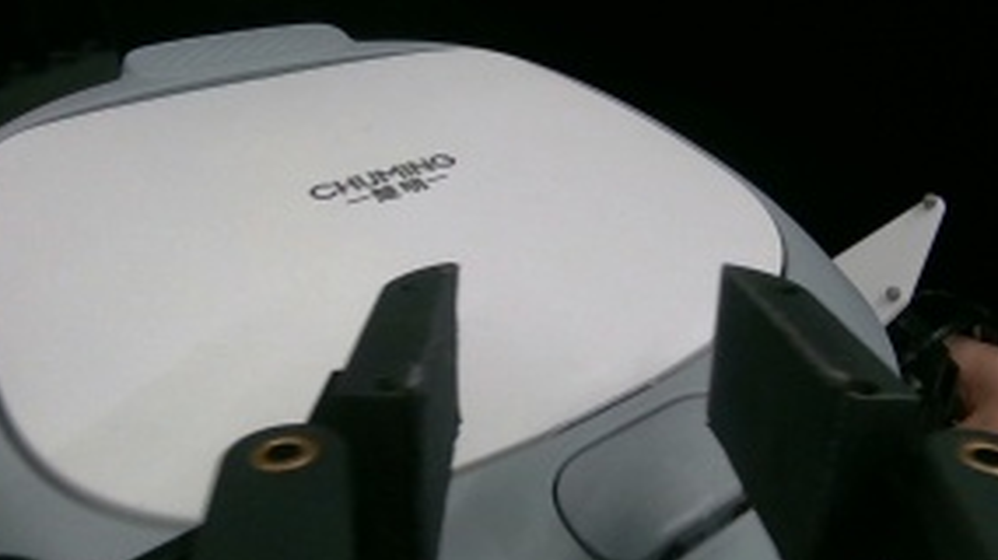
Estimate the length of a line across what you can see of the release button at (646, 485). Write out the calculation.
Physical size ≈ 2.1 cm
Endpoints: (618, 431), (682, 552)
Size in the image = √((682 - 618)² + (552 - 431)²) = 137 px
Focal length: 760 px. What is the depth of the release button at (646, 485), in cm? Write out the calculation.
Distance from the camera = focal length × physical size / size in the image = 760 × 2.1 / 137 = 11.6 cm
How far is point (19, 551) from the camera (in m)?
0.102
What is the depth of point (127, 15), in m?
1.393
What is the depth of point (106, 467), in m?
0.111
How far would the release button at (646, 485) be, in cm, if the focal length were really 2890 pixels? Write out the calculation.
Distance from the camera = focal length × physical size / size in the image = 2890 × 2.1 / 137 = 44.3 cm
